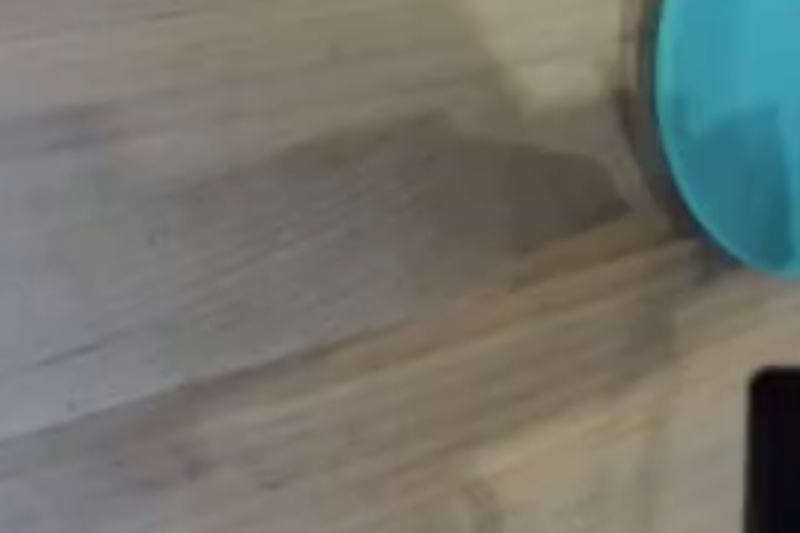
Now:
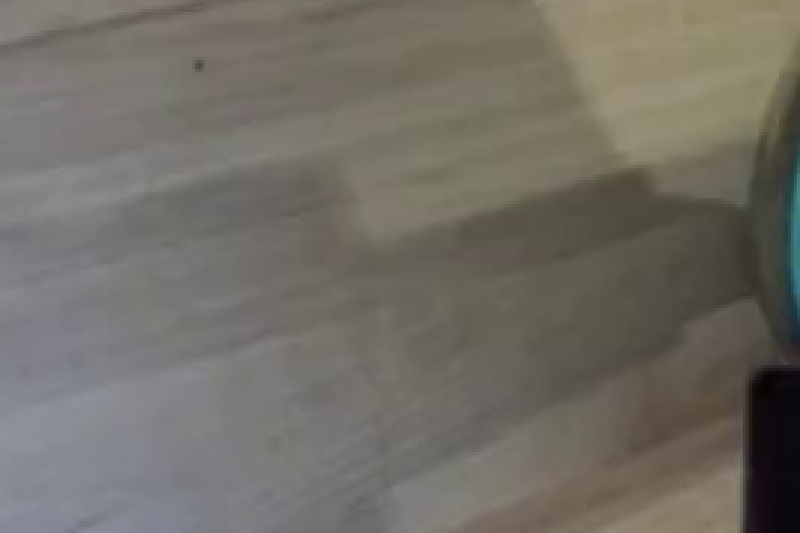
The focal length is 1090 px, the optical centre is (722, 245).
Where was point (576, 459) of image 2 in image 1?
[452, 288]
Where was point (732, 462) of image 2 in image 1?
[612, 309]
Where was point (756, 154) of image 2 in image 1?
[620, 5]
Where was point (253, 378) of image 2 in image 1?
[126, 173]
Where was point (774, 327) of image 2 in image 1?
[648, 179]
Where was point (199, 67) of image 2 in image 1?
out of view
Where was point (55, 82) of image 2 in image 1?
out of view
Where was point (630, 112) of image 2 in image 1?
out of view
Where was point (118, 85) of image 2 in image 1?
out of view
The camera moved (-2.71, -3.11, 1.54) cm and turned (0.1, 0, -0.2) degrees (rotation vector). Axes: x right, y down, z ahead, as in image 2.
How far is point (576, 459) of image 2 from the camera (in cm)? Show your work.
Same point in image 1: (452, 288)
Lens distortion: small
Corrected for the turn = (452, 288) rotated by (-0.1, 0, 0.2) degrees = (452, 289)
Shift in y = 289 - 459 = -170 px
Pixels from centre = 289 - 245 = 44 px
Depth = (focal length * move down - pixels from centre * move ahead) / shift = (1090 * (-3.11) - 44 * 1.54) / (-170) = (-3389.9 - 67.76) / (-170) = -3457.66 / (-170) = 20.3 cm
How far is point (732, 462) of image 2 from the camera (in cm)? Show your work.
Same point in image 1: (612, 309)
Lens distortion: small
Corrected for the turn = (612, 309) rotated by (-0.1, 0, 0.2) degrees = (612, 311)
Shift in y = 311 - 462 = -151 px
Pixels from centre = 311 - 245 = 66 px
Depth = (focal length * move down - pixels from centre * move ahead) / shift = (1090 * (-3.11) - 66 * 1.54) / (-151) = (-3389.9 - 101.64) / (-151) = -3491.54 / (-151) = 23.1 cm
